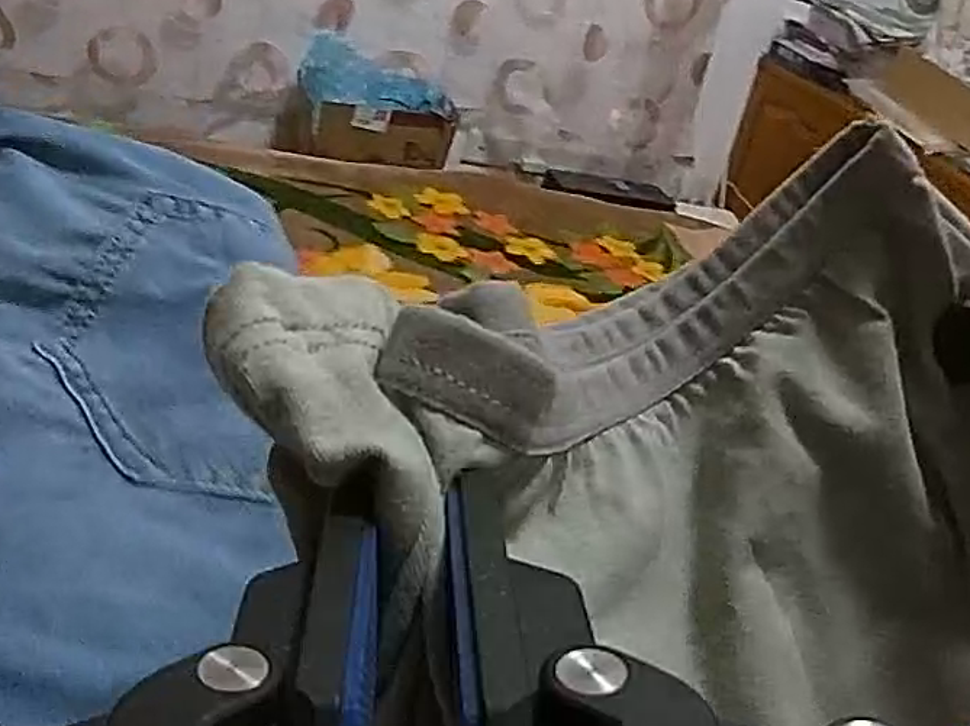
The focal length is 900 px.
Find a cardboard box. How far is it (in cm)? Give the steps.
Location: (367, 136)
Edges: (278, 117), (449, 149)
Span in the image = sqrt((449 - 278)**2 + (149 - 117)**2) = 174 px
Physical span ~ 38.7 cm
Depth = focal length * physical span / span in the image = 900 * 38.7 / 174 = 200.2 cm
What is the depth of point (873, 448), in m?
0.169
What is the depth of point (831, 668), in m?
0.148
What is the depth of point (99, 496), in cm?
18.6
